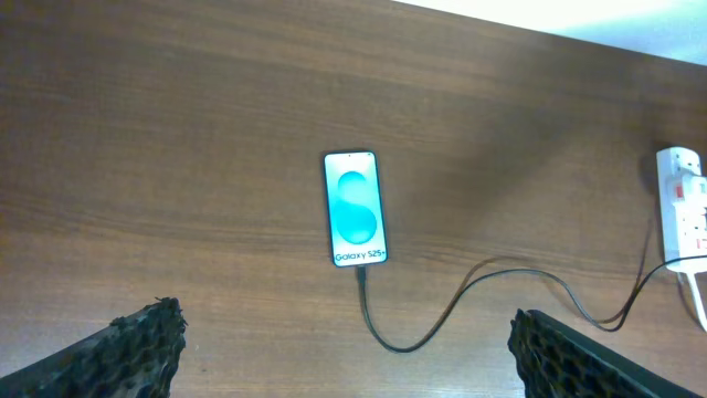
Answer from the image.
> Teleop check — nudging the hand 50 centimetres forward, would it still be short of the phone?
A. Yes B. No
B. No
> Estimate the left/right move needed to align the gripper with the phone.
right: 0.4 centimetres
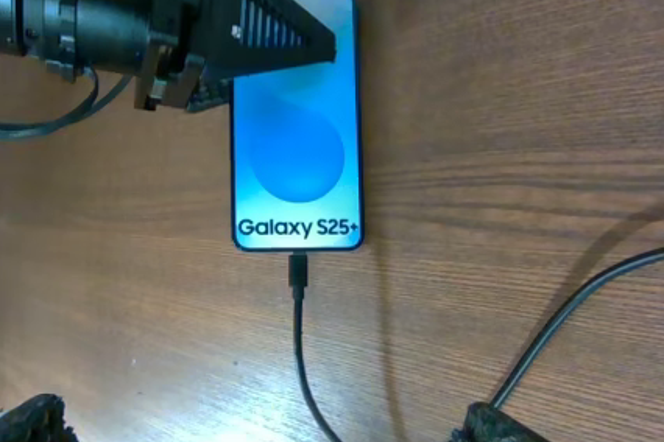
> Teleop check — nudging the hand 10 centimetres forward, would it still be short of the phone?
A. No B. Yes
B. Yes
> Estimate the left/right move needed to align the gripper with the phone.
right: 1.4 centimetres
